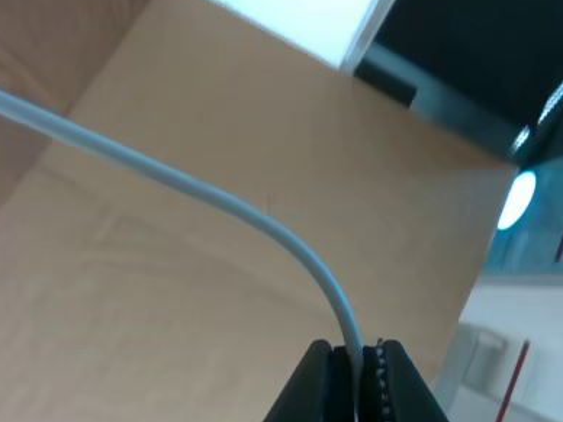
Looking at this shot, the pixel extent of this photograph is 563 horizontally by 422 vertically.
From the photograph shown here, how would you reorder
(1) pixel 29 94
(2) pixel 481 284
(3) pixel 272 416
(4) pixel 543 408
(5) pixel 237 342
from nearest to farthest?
(3) pixel 272 416 → (1) pixel 29 94 → (5) pixel 237 342 → (2) pixel 481 284 → (4) pixel 543 408

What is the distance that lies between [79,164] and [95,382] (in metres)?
0.35

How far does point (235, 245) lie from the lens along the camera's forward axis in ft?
2.72

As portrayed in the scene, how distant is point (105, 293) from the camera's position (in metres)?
0.81

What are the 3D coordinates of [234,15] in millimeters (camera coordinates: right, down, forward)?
(-84, -363, 887)

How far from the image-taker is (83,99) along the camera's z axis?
843mm

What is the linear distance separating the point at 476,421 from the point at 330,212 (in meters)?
2.69

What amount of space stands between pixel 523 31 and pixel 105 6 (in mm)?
628

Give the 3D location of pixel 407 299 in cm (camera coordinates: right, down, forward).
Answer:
(22.7, 16.0, 83.1)

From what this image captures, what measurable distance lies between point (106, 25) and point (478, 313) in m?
2.54

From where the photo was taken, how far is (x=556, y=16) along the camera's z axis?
57.8 centimetres

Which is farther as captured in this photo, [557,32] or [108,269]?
[108,269]

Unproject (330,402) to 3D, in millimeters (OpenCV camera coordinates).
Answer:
(8, 32, 78)

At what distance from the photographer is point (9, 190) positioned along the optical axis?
2.630 feet

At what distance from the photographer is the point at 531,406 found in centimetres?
261.0

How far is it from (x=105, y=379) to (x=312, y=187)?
0.45m

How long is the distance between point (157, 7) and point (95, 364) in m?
0.61

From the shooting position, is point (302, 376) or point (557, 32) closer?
point (302, 376)

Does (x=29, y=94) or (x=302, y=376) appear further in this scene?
(x=29, y=94)

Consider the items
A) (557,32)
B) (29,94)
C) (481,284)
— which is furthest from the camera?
(481,284)

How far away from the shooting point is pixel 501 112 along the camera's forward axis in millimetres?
837

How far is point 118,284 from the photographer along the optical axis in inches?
31.85

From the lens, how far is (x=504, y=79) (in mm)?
748
